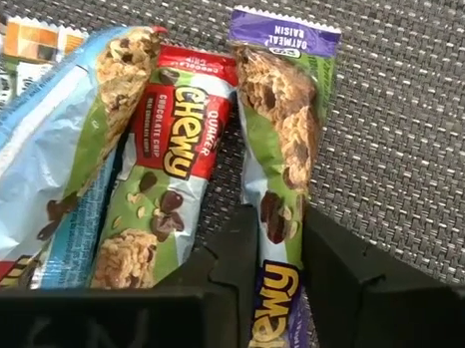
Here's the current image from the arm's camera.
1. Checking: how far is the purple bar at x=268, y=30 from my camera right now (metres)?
0.115 metres
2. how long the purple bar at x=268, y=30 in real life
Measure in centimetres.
3.9 centimetres
